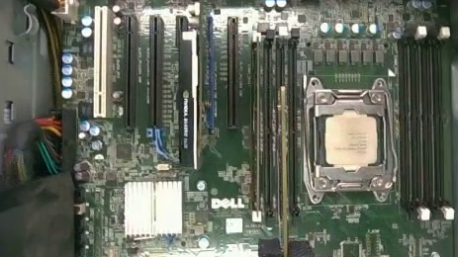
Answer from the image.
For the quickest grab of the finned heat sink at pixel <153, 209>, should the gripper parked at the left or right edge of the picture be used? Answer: Left.
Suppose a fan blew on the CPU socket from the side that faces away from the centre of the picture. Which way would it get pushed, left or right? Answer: Left.
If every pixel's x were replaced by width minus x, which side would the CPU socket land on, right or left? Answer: Left.
